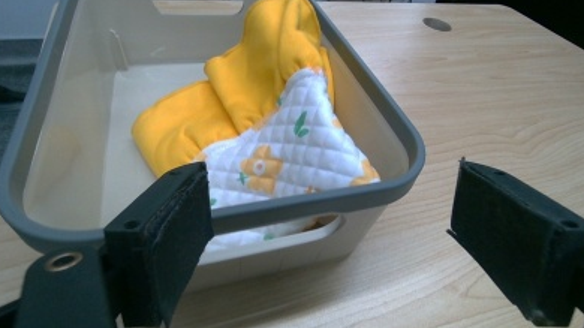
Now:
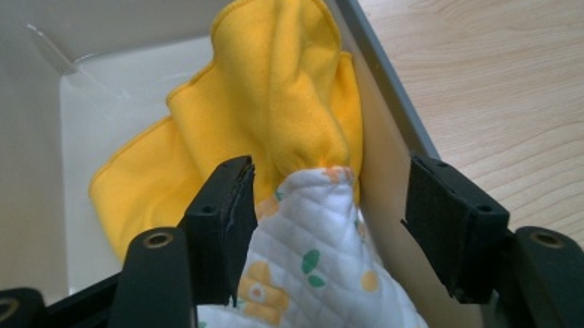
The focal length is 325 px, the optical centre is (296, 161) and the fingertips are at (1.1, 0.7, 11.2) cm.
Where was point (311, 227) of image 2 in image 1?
[301, 101]
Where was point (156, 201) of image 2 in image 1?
[187, 125]
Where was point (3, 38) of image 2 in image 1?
[96, 30]
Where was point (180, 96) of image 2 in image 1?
[215, 63]
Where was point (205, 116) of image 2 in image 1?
[231, 73]
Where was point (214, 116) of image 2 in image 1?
[237, 73]
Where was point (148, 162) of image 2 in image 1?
[183, 106]
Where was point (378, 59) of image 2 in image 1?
[347, 49]
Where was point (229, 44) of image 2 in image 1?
[256, 20]
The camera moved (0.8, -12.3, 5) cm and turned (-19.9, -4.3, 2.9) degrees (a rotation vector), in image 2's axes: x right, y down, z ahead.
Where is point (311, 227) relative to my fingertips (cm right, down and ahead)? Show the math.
Match in image 1: (301, 101)
Lens distortion: small
Without the rotation = (301, 101) rotated by (19.9, 4.3, -2.9) degrees = (321, -31)
Disparity in y = -31 − 227 = -258 px
Pixels from centre = -31 − 161 = -192 px
Depth = (focal length × move down − pixels from centre × move ahead) ÷ disparity = (325 × (-12.3) − (-192) × 5) ÷ (-258) = (-3997.5 − (-960)) ÷ (-258) = -3037.5 ÷ (-258) = 11.8 cm
Right of the camera = (x − centre x) × depth ÷ focal length = (311 − 296) × 11.8 ÷ 325 = 0.5 cm
Down from the camera = (y − centre y) × depth ÷ focal length = (227 − 161) × 11.8 ÷ 325 = 2.4 cm
Offset = (right, down, depth) − fingertips = (0.5, 2.4, 11.8) − (1.1, 0.7, 11.2) = (-0.6, 1.7, 0.6) cm
Between the fingers? no
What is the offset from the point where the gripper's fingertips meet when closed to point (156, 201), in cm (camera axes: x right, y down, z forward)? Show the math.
Match in image 1: (187, 125)
Lens distortion: small
Without the rotation = (187, 125) rotated by (19.9, 4.3, -2.9) degrees = (199, 9)
Disparity in y = 9 − 201 = -192 px
Pixels from centre = 9 − 161 = -152 px
Depth = (focal length × move down − pixels from centre × move ahead) ÷ disparity = (325 × (-12.3) − (-152) × 5) ÷ (-192) = (-3997.5 − (-760)) ÷ (-192) = -3237.5 ÷ (-192) = 16.9 cm
Right of the camera = (x − centre x) × depth ÷ focal length = (156 − 296) × 16.9 ÷ 325 = -7.3 cm
Down from the camera = (y − centre y) × depth ÷ focal length = (201 − 161) × 16.9 ÷ 325 = 2.1 cm
Offset = (right, down, depth) − fingertips = (-7.3, 2.1, 16.9) − (1.1, 0.7, 11.2) = (-8.4, 1.4, 5.7) cm
Between the fingers? no
